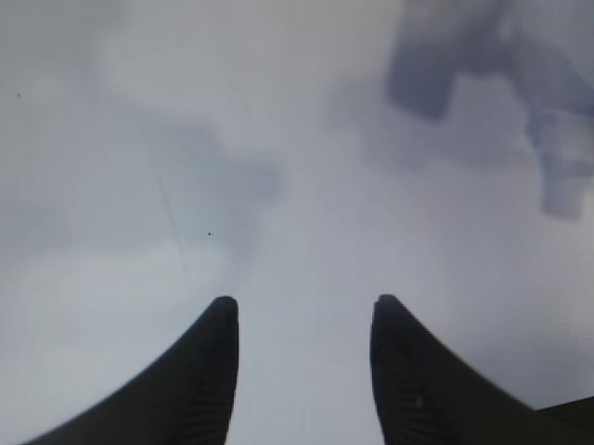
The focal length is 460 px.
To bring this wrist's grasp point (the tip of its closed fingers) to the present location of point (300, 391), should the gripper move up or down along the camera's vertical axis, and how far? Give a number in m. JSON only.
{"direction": "down", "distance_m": 0.063}

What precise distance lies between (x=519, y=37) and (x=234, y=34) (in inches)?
5.42

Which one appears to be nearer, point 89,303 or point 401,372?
point 401,372

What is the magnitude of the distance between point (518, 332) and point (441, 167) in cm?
9.5

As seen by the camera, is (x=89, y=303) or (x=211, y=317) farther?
(x=89, y=303)

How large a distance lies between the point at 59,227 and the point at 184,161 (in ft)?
0.22

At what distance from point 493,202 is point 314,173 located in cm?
9.2

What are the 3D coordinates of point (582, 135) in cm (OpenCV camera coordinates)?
(14.2, -3.6, 22.9)

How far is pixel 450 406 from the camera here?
71 mm

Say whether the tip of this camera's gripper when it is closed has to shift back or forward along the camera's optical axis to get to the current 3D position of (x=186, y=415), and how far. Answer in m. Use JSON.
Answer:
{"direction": "back", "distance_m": 0.051}

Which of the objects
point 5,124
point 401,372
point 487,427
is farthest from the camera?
point 5,124

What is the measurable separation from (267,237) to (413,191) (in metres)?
0.08

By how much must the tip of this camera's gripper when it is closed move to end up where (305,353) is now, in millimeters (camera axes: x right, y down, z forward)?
(2, 44, 114)

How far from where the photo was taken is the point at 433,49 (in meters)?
0.22

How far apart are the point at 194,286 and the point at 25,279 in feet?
0.27

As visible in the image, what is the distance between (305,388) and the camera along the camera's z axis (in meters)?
0.24

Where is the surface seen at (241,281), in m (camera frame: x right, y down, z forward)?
(-0.028, 0.037, 0.230)

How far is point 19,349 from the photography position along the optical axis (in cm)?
22.7

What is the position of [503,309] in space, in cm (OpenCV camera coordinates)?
(10.6, 5.3, 23.7)

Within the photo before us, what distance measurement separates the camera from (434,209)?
23.1 cm

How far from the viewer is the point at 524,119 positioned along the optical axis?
0.23 meters

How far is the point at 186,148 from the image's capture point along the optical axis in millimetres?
222

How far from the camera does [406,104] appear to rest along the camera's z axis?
0.738 feet

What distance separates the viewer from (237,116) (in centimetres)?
22.2

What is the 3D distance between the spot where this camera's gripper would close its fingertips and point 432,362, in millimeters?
42

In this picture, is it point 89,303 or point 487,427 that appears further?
point 89,303

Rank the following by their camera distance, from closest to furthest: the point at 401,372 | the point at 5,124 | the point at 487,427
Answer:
1. the point at 487,427
2. the point at 401,372
3. the point at 5,124
